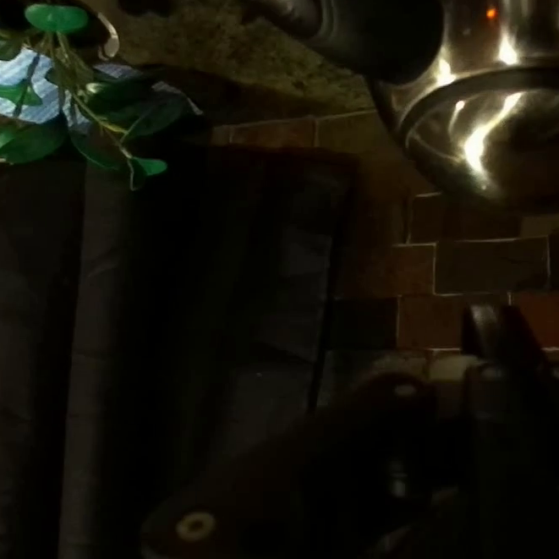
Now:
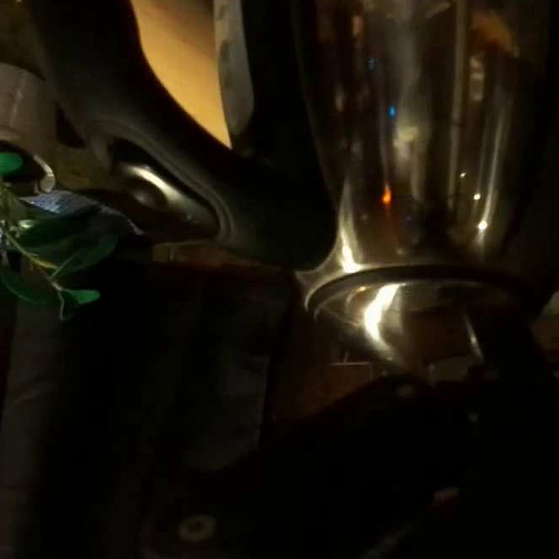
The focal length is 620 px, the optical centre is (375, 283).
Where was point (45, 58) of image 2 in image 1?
out of view
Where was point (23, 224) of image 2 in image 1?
[90, 88]
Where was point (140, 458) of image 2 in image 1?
[209, 333]
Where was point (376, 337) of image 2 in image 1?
[474, 163]
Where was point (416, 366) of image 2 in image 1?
[514, 195]
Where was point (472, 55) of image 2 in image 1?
out of view
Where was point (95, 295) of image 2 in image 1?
[163, 167]
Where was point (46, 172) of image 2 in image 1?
[111, 33]
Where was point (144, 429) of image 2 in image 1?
[211, 306]
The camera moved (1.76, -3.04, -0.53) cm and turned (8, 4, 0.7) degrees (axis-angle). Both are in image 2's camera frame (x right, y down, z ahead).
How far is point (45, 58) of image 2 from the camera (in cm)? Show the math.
In image 1: out of view, so can't triangulate
Estimated depth ~ 17.0 cm
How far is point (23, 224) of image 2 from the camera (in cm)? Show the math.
In image 1: (90, 88)
Lens distortion: small
Corrected for the turn = (90, 88) rotated by (-8, -4, -0.7) degrees = (45, 178)
Shift in y = 178 - 224 = -46 px
Pixels from centre = 178 - 283 = -105 px
Depth = (focal length * move down - pixels from centre * move ahead) / shift = (620 * (-3.04) - (-105) * (-0.53)) / (-46) = (-1884.8 - 55.65) / (-46) = -1940.45 / (-46) = 42.2 cm
